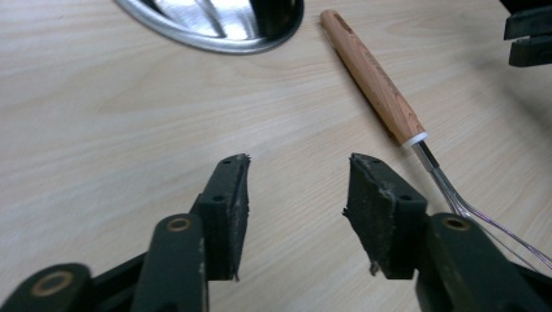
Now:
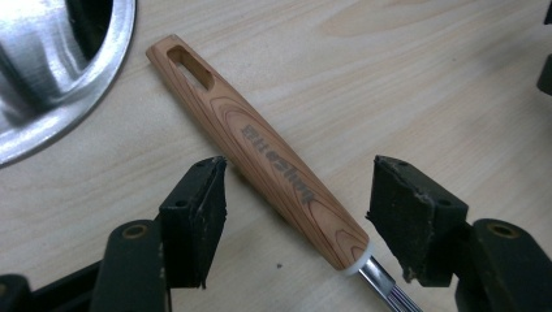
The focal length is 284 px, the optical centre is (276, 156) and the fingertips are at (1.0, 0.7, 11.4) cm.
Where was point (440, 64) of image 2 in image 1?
[449, 58]
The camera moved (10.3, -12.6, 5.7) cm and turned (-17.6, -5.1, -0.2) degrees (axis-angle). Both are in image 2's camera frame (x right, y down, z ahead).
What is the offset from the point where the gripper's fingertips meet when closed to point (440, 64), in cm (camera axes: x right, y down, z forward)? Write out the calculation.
Same point in image 1: (449, 58)
Lens distortion: small
Without the rotation = (449, 58) rotated by (17.6, 5.1, 0.2) degrees = (524, -66)
Disparity in y = -66 - 64 = -130 px
Pixels from centre = -66 - 156 = -222 px
Depth = (focal length · move down - pixels from centre · move ahead) / disparity = (284 · (-12.6) - (-222) · 5.7) / (-130) = (-3578.4 - (-1265.4)) / (-130) = -2313 / (-130) = 17.8 cm
Right of the camera = (x - centre x) · depth / focal length = (440 - 276) · 17.8 / 284 = 10.3 cm
Down from the camera = (y - centre y) · depth / focal length = (64 - 156) · 17.8 / 284 = -5.8 cm
From the fingertips = (right, down, depth) - fingertips = (10.3, -5.8, 17.8) - (1.0, 0.7, 11.4) = (9.3, -6.5, 6.4) cm
Would the fingertips close on that exact spot? no
